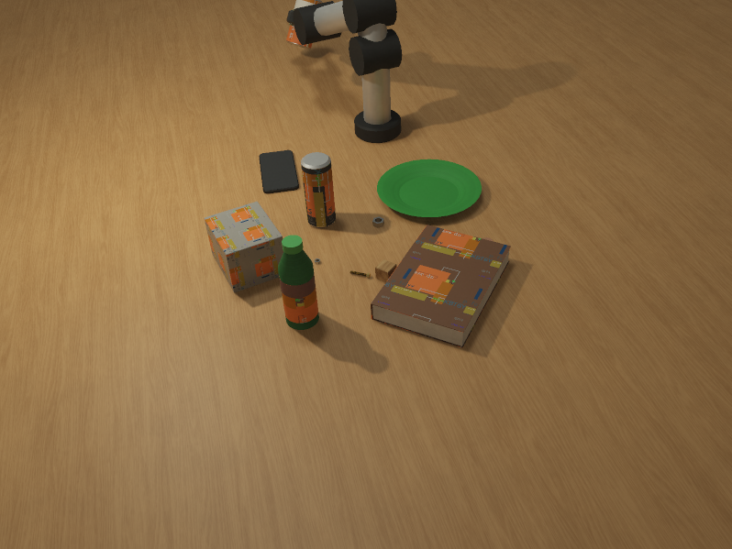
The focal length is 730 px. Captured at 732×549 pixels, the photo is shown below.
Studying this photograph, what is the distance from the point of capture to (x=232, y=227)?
3.997ft

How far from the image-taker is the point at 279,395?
1.043m

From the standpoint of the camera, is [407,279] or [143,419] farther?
[407,279]

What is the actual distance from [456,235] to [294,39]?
2.780ft

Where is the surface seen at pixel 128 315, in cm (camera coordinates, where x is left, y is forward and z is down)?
(38.6, 118.5, 6.7)

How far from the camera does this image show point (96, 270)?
4.192ft

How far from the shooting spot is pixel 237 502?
913 millimetres

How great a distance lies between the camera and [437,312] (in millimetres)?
1112

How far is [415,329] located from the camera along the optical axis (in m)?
1.124

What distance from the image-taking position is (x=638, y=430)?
970mm

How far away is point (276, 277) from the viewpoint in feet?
4.066

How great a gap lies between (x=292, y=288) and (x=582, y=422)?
453mm

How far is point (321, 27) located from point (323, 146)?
24.8 cm

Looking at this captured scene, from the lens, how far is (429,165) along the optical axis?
146.9 cm

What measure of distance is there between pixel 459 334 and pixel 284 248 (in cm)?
28.8

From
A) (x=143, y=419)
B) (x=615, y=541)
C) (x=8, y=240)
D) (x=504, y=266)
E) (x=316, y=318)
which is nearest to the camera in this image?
(x=615, y=541)

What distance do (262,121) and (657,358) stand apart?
3.324 feet

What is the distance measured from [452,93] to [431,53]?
23.2 cm

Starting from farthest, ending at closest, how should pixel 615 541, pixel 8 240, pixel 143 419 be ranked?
pixel 8 240 > pixel 143 419 > pixel 615 541

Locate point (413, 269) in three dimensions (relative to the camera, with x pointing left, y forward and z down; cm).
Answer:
(-7.7, 119.2, -0.9)

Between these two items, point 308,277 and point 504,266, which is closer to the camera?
point 308,277

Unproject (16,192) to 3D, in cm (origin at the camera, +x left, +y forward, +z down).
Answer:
(71.2, 148.4, -16.8)
